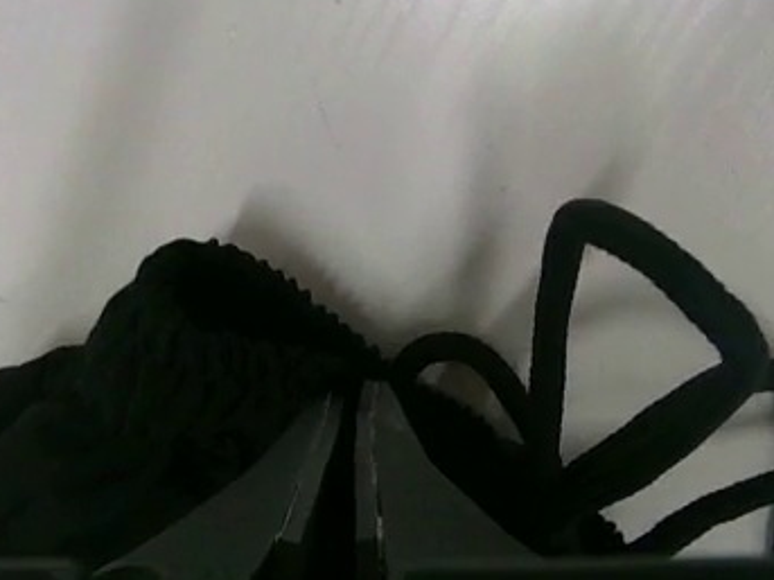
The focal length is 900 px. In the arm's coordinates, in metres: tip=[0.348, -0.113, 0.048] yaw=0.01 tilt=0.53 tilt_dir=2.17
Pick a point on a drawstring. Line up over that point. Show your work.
Drawstring: pixel (669, 429)
Going straight down, the gripper lands at: (393, 343)
Offset right in the image ≈ 0.051 m
Offset up in the image ≈ -0.007 m
Image right, in the arm's axes = (cos(yaw), sin(yaw)) = (cos(0.01), sin(0.01)) = (1.000, 0.010)
Image up, in the arm's axes = (-sin(yaw), cos(yaw)) = (-0.010, 1.000)
Move = offset right × image right + offset up × image up = 0.051 × (1.000, 0.010) + (-0.007) × (-0.010, 1.000) = (0.051, -0.006) m
New position = tip + move = (0.348, -0.113) + (0.051, -0.006) = (0.399, -0.119) m
Distance to move = √(0.051² + (-0.006)²) = 0.051 m
Already lined up (within 0.02 m)? 0.051 ≥ 0.02, so no
